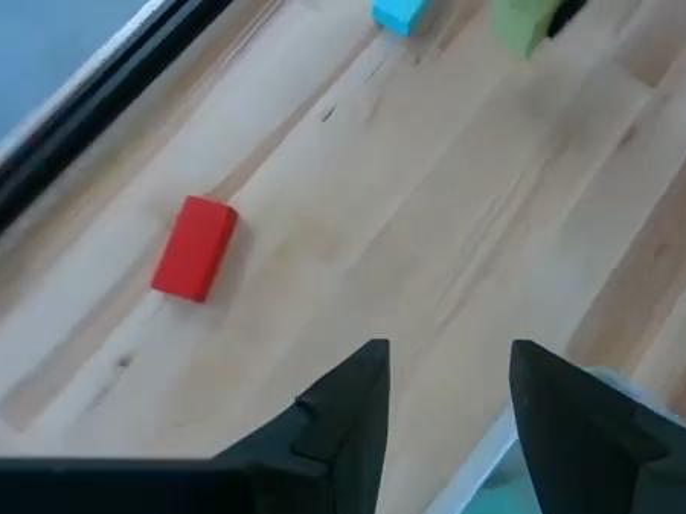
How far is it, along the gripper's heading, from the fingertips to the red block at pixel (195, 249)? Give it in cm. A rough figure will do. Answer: 18
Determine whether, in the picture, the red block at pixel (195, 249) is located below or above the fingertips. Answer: above
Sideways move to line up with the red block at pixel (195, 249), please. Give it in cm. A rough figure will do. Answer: 14 to the left
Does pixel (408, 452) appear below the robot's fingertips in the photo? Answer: yes
